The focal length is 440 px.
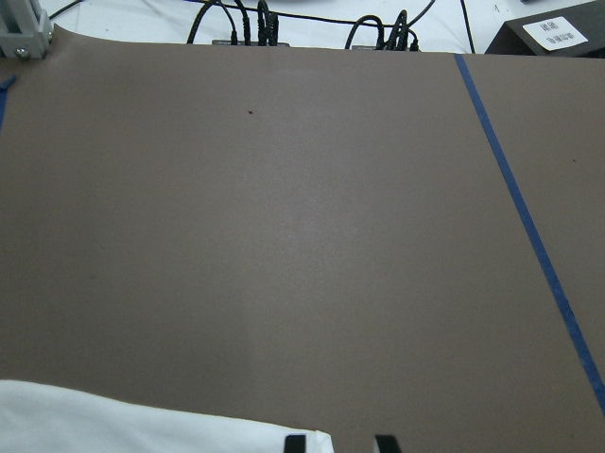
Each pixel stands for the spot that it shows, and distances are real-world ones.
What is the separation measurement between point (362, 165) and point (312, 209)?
0.205ft

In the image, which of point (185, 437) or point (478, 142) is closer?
point (185, 437)

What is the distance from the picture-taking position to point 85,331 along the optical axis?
25.7 cm

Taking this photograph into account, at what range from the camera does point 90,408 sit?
0.238 meters

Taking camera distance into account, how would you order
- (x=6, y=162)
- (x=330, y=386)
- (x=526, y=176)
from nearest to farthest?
(x=330, y=386) < (x=6, y=162) < (x=526, y=176)

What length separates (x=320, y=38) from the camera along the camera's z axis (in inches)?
22.57

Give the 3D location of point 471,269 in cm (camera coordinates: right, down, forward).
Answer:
(12.4, 3.3, 32.2)

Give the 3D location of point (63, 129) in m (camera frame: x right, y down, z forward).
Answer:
(-0.176, -0.070, 0.321)

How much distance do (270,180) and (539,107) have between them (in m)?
0.284

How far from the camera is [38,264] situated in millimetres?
271

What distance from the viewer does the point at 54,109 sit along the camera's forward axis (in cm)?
32.8

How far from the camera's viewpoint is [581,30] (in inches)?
22.36

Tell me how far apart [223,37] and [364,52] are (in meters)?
0.213

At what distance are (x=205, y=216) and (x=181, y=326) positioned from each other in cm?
7.8

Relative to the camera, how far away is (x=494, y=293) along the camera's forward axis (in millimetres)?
316

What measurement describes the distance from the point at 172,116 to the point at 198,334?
0.575 ft

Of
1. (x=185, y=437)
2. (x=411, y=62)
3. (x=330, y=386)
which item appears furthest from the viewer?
(x=411, y=62)

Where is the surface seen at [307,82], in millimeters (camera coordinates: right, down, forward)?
(4, -127, 387)

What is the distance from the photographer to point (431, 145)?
0.376m

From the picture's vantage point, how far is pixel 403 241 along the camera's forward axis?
1.062 ft

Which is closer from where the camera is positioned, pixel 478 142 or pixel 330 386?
pixel 330 386

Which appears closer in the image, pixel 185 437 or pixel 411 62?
pixel 185 437

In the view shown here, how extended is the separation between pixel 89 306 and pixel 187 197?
9.5 cm
